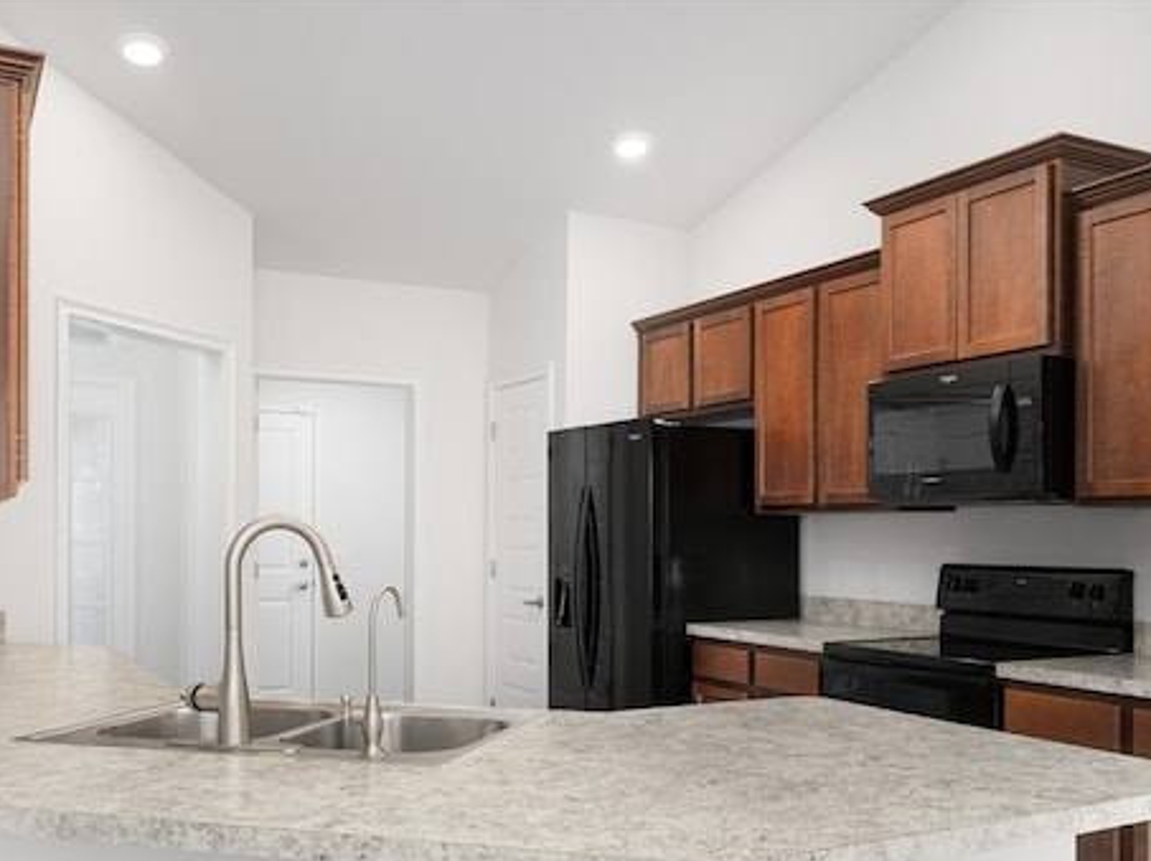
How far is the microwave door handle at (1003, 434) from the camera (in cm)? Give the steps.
Edge pixels: (1003, 384), (1003, 472)
Physical size ≈ 25.4 cm
Apparent size = 472 - 384 = 88 px
Focal length ≈ 1160 px
Depth = focal length × physical size / apparent size = 1160 × 25.4 / 88 = 334.8 cm
